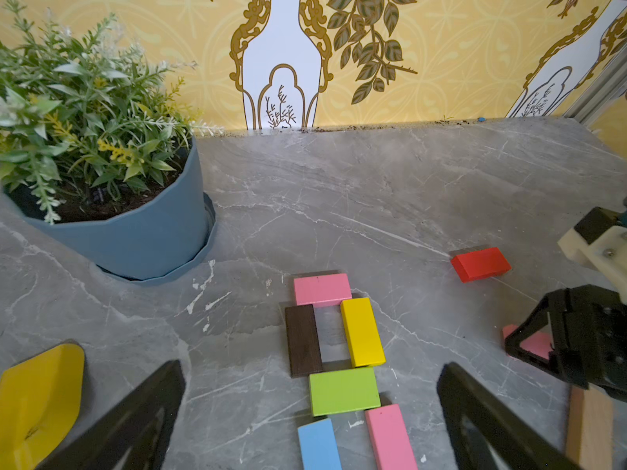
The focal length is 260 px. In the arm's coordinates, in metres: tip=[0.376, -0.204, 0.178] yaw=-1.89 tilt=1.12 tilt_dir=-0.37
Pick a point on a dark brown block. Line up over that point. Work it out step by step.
Dark brown block: pixel (305, 356)
Where the gripper would land: (287, 414)
Offset right in the image ≈ 0.014 m
Offset up in the image ≈ 0.041 m
Image right, in the arm's axes = (cos(yaw), sin(yaw)) = (cos(-1.89), sin(-1.89)) = (-0.314, -0.949)
Image up, in the arm's axes = (-sin(yaw), cos(yaw)) = (0.949, -0.314)
Move = offset right × image right + offset up × image up = 0.014 × (-0.314, -0.949) + 0.041 × (0.949, -0.314) = (0.035, -0.026) m
Goal = tip + move = (0.376, -0.204) + (0.035, -0.026) = (0.411, -0.230) m
Distance to move = √(0.035² + (-0.026)²) = 0.044 m
Lined up before the move (within 0.02 m)? 0.044 ≥ 0.02, so no
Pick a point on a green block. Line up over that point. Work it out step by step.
Green block: pixel (344, 390)
Where the gripper would land: (287, 414)
Offset right in the image ≈ 0.049 m
Offset up in the image ≈ 0.015 m
Image right, in the arm's axes = (cos(yaw), sin(yaw)) = (cos(-1.89), sin(-1.89)) = (-0.314, -0.949)
Image up, in the arm's axes = (-sin(yaw), cos(yaw)) = (0.949, -0.314)
Move = offset right × image right + offset up × image up = 0.049 × (-0.314, -0.949) + 0.015 × (0.949, -0.314) = (-0.001, -0.051) m
Goal = tip + move = (0.376, -0.204) + (-0.001, -0.051) = (0.375, -0.255) m
Distance to move = √((-0.001)² + (-0.051)²) = 0.051 m
Lined up before the move (within 0.02 m)? 0.051 ≥ 0.02, so no
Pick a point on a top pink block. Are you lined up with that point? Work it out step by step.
Top pink block: pixel (323, 291)
Where the gripper would land: (287, 414)
Offset right in the image ≈ 0.034 m
Offset up in the image ≈ 0.102 m
Image right, in the arm's axes = (cos(yaw), sin(yaw)) = (cos(-1.89), sin(-1.89)) = (-0.314, -0.949)
Image up, in the arm's axes = (-sin(yaw), cos(yaw)) = (0.949, -0.314)
Move = offset right × image right + offset up × image up = 0.034 × (-0.314, -0.949) + 0.102 × (0.949, -0.314) = (0.086, -0.064) m
Goal = tip + move = (0.376, -0.204) + (0.086, -0.064) = (0.462, -0.268) m
Distance to move = √(0.086² + (-0.064)²) = 0.107 m
Lined up (within 0.02 m)? 0.107 ≥ 0.02, so no
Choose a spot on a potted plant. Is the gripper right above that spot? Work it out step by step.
Potted plant: pixel (64, 123)
Where the gripper would land: (287, 414)
Offset right in the image ≈ -0.145 m
Offset up in the image ≈ 0.125 m
Image right, in the arm's axes = (cos(yaw), sin(yaw)) = (cos(-1.89), sin(-1.89)) = (-0.314, -0.949)
Image up, in the arm's axes = (-sin(yaw), cos(yaw)) = (0.949, -0.314)
Move = offset right × image right + offset up × image up = -0.145 × (-0.314, -0.949) + 0.125 × (0.949, -0.314) = (0.164, 0.098) m
Goal = tip + move = (0.376, -0.204) + (0.164, 0.098) = (0.540, -0.106) m
Distance to move = √(0.164² + 0.098²) = 0.191 m
Lined up (within 0.02 m)? 0.191 ≥ 0.02, so no
